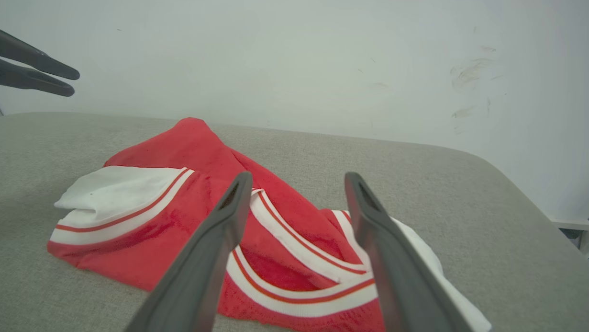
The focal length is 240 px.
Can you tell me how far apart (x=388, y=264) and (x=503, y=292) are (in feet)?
0.738

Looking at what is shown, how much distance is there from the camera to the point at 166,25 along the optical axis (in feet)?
1.794

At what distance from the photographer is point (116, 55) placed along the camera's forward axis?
602 mm

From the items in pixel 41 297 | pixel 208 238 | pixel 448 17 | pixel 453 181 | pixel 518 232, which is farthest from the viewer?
pixel 448 17

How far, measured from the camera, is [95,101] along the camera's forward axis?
0.686 metres

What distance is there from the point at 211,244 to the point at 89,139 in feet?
1.478

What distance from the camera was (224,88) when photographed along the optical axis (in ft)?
1.992

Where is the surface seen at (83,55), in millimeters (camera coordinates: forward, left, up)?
(617, 584, 304)

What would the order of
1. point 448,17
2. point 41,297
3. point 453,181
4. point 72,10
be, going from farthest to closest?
point 72,10
point 448,17
point 453,181
point 41,297

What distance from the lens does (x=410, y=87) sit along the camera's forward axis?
21.29 inches

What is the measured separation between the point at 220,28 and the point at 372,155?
1.477 ft

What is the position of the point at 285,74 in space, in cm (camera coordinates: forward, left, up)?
(56.7, 2.2, 22.4)

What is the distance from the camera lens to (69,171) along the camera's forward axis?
305 millimetres

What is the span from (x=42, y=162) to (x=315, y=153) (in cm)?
40.1

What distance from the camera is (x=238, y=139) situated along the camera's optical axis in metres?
0.407

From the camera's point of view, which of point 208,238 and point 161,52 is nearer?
point 208,238

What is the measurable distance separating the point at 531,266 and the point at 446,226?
0.281ft

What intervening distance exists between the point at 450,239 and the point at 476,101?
0.449m

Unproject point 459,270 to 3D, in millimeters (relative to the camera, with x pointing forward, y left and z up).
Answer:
(215, -156, -100)

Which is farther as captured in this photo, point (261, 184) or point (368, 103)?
point (368, 103)

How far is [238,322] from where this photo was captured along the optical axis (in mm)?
174

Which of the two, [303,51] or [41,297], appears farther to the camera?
[303,51]

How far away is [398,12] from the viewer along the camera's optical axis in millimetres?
470
